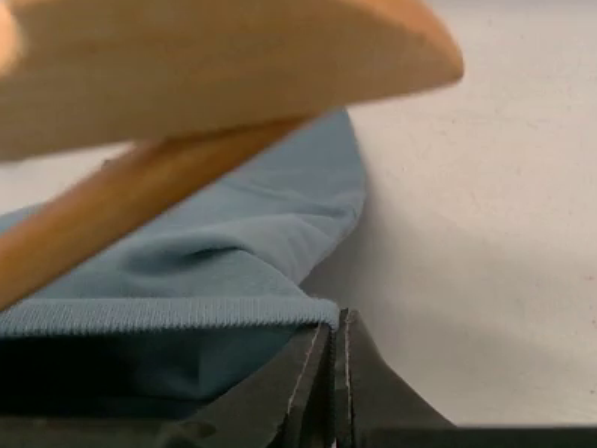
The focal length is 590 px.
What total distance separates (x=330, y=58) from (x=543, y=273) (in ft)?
0.76

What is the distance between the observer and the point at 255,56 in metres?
0.07

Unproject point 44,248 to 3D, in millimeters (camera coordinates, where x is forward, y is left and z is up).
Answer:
(91, 37, -4)

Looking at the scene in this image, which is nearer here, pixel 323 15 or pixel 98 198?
pixel 323 15

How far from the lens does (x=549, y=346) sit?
9.92 inches

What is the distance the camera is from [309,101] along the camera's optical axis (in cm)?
8.1

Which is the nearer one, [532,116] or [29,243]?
[29,243]

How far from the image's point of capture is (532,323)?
0.26 m

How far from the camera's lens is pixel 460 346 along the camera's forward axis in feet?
0.89

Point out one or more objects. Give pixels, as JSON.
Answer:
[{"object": "shirt", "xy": [165, 314]}]

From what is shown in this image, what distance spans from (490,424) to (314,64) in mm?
230

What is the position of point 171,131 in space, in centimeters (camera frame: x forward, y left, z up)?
(8.2, 1.7, 1.2)

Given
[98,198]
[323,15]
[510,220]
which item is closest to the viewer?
[323,15]

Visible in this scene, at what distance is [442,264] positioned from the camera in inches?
11.69

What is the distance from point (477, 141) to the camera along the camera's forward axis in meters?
0.32

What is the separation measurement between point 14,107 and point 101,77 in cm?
1.1

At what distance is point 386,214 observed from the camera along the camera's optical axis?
1.078 feet

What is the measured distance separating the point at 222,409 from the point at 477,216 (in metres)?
0.24
